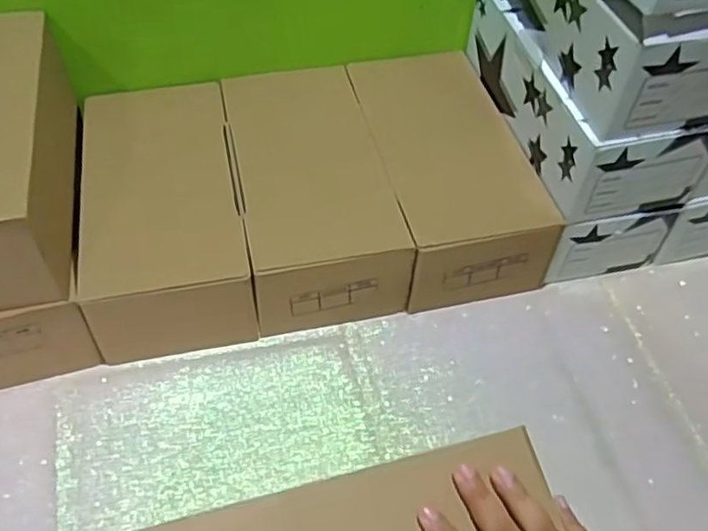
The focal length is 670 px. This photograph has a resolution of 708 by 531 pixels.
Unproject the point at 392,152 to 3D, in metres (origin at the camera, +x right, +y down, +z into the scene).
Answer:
(0.038, -0.109, 0.649)

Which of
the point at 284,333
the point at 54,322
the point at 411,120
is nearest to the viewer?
the point at 54,322

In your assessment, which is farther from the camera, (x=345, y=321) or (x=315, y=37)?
(x=315, y=37)

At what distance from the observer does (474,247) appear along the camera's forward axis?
0.595 metres

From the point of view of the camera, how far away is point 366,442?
56.5cm

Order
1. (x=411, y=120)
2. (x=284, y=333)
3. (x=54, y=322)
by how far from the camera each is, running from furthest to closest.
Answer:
1. (x=411, y=120)
2. (x=284, y=333)
3. (x=54, y=322)

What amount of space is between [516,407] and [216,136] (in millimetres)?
381

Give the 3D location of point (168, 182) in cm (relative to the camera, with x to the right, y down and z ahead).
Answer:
(-17.3, -7.8, 61.4)

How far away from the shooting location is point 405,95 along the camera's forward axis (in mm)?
703

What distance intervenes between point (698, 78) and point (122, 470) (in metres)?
0.540

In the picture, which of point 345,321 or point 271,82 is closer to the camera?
point 345,321

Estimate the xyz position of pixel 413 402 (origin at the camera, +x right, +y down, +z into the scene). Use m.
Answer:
(0.052, 0.121, 0.590)

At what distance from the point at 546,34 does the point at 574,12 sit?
6.0 centimetres

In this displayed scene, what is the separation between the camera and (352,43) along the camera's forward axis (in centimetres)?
73.0

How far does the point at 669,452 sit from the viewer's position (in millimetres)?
574

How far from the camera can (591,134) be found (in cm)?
54.1

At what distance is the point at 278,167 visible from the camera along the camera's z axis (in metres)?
0.633

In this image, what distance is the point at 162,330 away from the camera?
23.00 inches

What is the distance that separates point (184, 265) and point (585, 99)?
1.166ft

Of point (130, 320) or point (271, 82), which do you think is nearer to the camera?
point (130, 320)

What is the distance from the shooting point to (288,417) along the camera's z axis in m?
0.575

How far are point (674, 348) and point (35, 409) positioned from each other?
1.903ft

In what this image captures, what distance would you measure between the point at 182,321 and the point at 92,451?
12.8 cm
